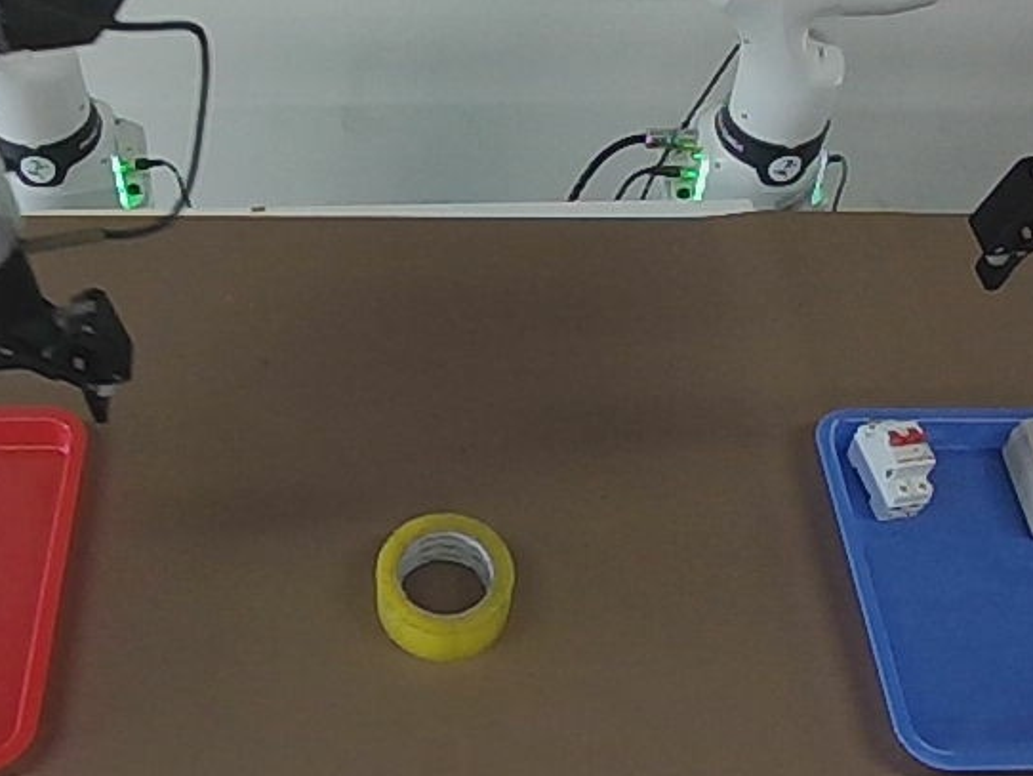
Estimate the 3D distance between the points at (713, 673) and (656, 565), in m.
0.106
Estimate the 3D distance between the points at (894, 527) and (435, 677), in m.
0.426
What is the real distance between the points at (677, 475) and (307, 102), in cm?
109.8
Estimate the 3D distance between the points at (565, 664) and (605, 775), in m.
0.094
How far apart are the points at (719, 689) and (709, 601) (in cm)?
7.9
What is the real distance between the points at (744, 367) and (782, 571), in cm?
22.8
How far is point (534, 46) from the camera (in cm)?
182.7
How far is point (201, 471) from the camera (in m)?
1.050
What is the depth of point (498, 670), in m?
0.943
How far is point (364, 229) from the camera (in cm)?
123.7
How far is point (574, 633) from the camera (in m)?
0.966
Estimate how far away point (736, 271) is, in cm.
120.6
